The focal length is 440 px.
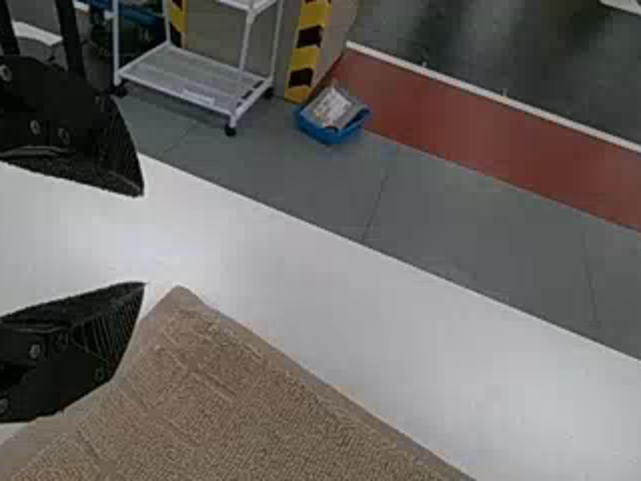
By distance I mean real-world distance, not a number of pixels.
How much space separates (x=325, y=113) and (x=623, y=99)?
8.227 ft

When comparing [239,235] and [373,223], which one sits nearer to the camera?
[239,235]

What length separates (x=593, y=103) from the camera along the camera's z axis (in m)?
2.96

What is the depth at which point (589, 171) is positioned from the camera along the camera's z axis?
89.29 inches

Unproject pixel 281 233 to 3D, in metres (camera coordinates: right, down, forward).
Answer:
(-0.030, -0.005, 0.324)

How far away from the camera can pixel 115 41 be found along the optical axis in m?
1.64

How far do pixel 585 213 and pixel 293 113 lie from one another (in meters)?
1.37

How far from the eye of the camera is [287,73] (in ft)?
6.42

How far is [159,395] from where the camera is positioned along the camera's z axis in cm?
23.6

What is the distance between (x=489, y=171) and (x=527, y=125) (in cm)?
66.3

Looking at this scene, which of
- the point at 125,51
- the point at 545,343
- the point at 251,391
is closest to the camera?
the point at 251,391

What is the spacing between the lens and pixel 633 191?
2.23 meters

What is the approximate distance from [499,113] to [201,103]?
169.0 centimetres

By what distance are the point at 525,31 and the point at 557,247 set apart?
2.89 metres

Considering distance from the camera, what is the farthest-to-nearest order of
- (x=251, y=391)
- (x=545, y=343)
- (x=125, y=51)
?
(x=125, y=51) > (x=545, y=343) > (x=251, y=391)

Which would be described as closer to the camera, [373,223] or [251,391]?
[251,391]

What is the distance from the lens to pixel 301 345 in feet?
0.90

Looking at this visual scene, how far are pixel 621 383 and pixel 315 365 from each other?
0.21m

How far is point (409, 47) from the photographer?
9.574ft

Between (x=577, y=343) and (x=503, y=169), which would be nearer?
(x=577, y=343)

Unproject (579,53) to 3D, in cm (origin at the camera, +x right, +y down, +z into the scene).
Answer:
(214.0, -155.2, 369.7)

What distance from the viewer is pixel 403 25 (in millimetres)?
3197

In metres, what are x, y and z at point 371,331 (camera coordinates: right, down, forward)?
(0.033, 0.060, 0.290)
